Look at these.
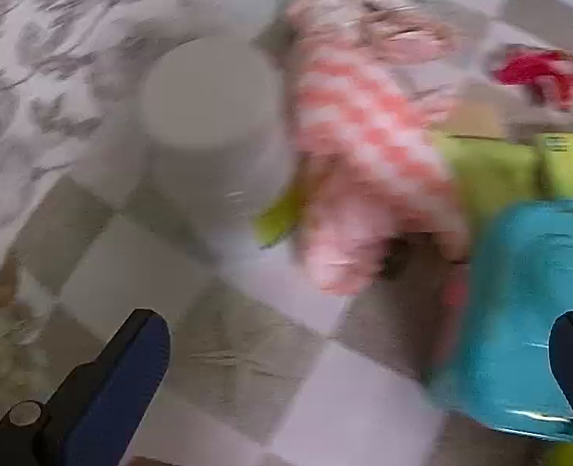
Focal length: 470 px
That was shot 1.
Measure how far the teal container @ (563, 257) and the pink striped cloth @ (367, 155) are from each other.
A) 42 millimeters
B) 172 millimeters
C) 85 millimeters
C) 85 millimeters
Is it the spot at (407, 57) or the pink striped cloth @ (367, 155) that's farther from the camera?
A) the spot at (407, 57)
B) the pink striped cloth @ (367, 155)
A) the spot at (407, 57)
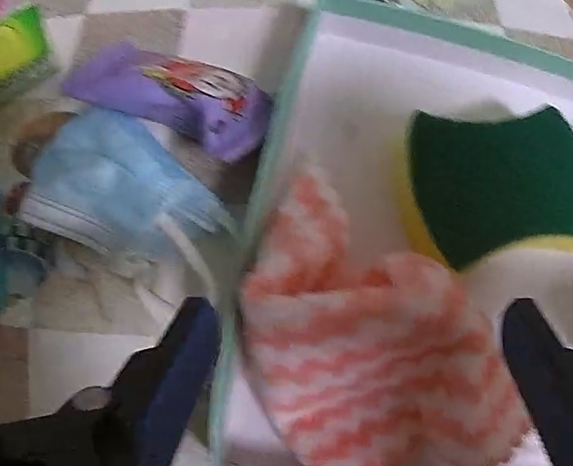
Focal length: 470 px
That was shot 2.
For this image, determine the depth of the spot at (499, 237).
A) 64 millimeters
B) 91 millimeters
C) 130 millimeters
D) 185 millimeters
D) 185 millimeters
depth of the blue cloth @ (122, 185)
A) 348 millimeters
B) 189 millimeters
B) 189 millimeters
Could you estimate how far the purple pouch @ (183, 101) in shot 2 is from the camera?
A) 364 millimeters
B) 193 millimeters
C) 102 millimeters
B) 193 millimeters
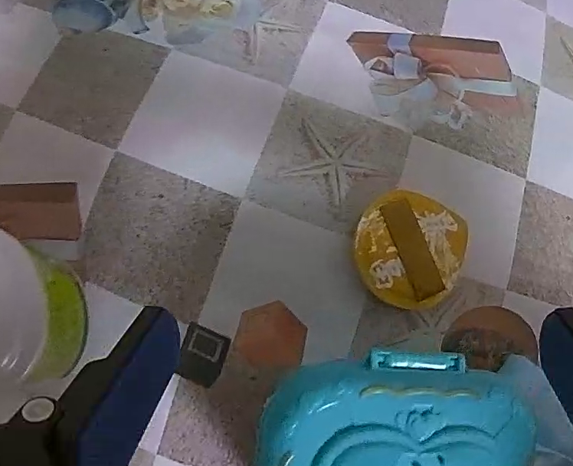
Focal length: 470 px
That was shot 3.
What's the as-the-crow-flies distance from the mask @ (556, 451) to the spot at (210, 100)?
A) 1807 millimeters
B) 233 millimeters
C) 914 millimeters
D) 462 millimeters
B) 233 millimeters
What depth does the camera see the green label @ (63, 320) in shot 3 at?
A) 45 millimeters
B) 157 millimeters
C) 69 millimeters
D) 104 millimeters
B) 157 millimeters
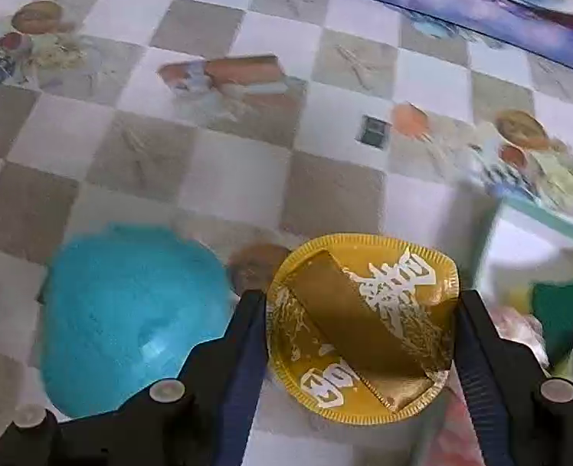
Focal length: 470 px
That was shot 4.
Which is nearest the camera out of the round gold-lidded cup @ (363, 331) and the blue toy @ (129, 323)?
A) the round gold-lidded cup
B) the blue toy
A) the round gold-lidded cup
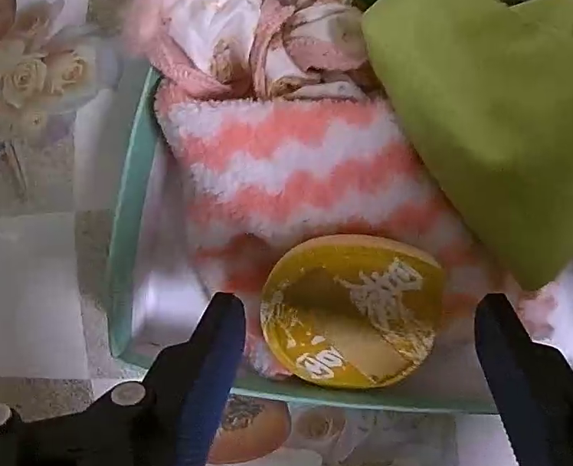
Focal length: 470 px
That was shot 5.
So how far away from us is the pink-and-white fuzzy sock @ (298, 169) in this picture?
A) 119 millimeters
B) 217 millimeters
A) 119 millimeters
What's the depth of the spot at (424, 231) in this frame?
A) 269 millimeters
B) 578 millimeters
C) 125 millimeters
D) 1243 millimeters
C) 125 millimeters
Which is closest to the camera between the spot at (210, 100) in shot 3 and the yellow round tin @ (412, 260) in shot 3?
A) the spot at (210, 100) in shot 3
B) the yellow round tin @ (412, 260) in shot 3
B) the yellow round tin @ (412, 260) in shot 3
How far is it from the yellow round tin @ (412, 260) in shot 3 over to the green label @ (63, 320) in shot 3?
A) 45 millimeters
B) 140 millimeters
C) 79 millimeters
B) 140 millimeters
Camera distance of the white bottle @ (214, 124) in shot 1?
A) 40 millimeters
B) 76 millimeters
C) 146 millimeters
C) 146 millimeters
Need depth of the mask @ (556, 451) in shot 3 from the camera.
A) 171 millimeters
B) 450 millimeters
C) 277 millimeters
A) 171 millimeters
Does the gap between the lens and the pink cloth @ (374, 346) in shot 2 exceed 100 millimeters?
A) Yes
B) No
A) Yes
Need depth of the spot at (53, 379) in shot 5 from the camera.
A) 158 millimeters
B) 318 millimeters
A) 158 millimeters
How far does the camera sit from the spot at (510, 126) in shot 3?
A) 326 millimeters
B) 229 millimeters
B) 229 millimeters
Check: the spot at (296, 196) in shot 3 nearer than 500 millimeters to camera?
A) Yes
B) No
A) Yes
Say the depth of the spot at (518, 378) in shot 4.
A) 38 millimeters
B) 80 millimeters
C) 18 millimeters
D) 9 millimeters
B) 80 millimeters
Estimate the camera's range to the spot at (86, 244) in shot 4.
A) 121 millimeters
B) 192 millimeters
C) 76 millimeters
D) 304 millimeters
B) 192 millimeters
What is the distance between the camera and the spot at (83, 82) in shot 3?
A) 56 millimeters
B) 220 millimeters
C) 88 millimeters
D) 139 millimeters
B) 220 millimeters
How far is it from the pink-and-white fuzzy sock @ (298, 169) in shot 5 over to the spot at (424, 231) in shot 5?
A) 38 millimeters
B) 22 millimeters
A) 38 millimeters
